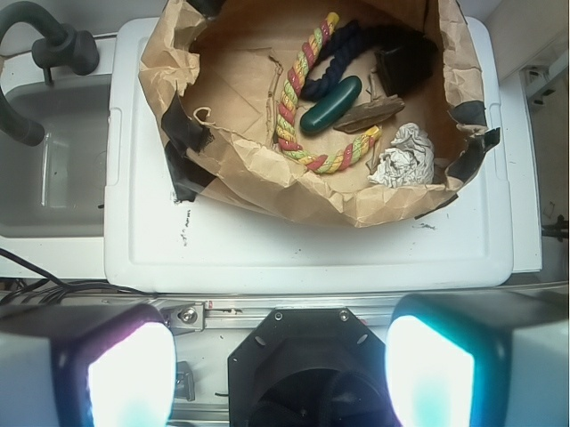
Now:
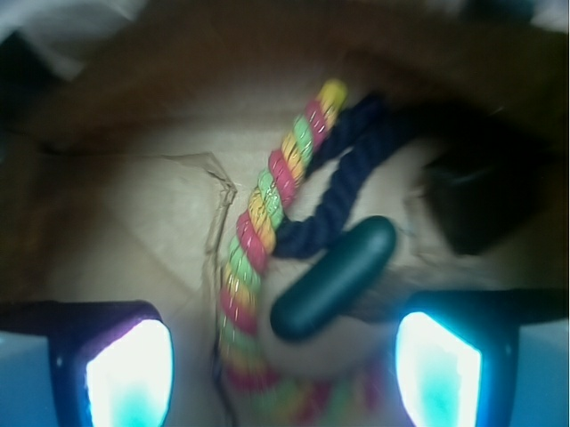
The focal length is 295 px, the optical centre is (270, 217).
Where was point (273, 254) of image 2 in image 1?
[302, 94]
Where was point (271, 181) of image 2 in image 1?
[303, 54]
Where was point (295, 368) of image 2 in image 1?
[311, 150]
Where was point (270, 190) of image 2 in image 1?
[303, 57]
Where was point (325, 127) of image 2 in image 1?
[328, 33]
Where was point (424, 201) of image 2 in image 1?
[376, 74]
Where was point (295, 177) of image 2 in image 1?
[314, 53]
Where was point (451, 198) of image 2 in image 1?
[384, 63]
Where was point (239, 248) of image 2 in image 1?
[288, 82]
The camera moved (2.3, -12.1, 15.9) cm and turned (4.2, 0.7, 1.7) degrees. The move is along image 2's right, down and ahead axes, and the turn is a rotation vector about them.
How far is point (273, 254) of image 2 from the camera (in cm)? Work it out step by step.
In image 1: (302, 94)
Lens distortion: small
Corrected for the turn = (302, 94) rotated by (-4.2, -0.7, -1.7) degrees = (294, 118)
Shift in y = 118 - 254 = -136 px
Pixels from centre = 118 - 217 = -99 px
Depth = (focal length · move down - pixels from centre · move ahead) / shift = (295 · (-12.1) - (-99) · 15.9) / (-136) = (-3569.5 - (-1574.1)) / (-136) = -1995.4 / (-136) = 14.7 cm
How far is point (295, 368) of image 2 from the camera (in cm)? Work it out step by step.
In image 1: (311, 150)
Lens distortion: small
Corrected for the turn = (311, 150) rotated by (-4.2, -0.7, -1.7) degrees = (305, 171)
Shift in y = 171 - 368 = -197 px
Pixels from centre = 171 - 217 = -46 px
Depth = (focal length · move down - pixels from centre · move ahead) / shift = (295 · (-12.1) - (-46) · 15.9) / (-197) = (-3569.5 - (-731.4)) / (-197) = -2838.1 / (-197) = 14.4 cm
